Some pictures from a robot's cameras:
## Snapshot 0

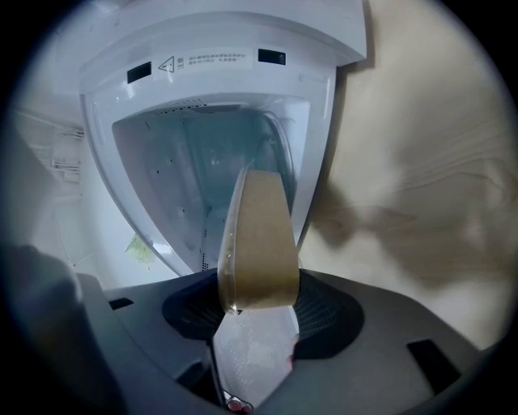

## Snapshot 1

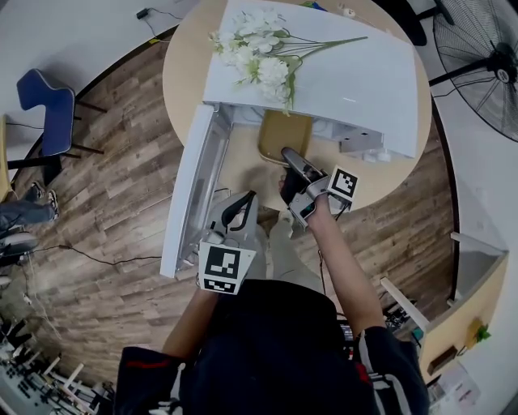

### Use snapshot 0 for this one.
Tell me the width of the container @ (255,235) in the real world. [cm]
5.5

